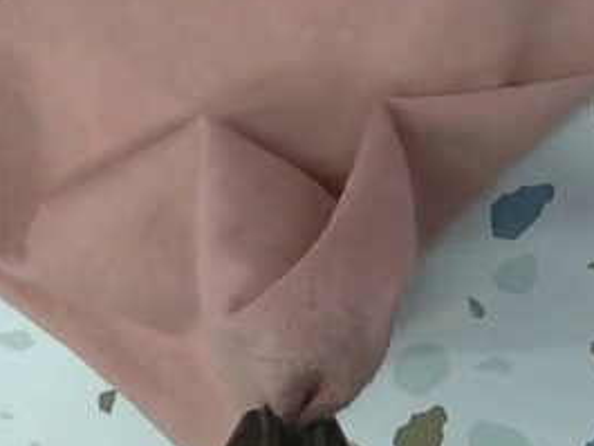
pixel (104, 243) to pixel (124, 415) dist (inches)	2.5
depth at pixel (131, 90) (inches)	8.1
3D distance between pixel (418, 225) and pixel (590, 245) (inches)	1.4
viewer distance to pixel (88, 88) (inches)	8.3
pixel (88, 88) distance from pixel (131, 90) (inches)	0.5
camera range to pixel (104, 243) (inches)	8.4
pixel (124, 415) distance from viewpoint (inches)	9.9
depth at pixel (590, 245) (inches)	7.3
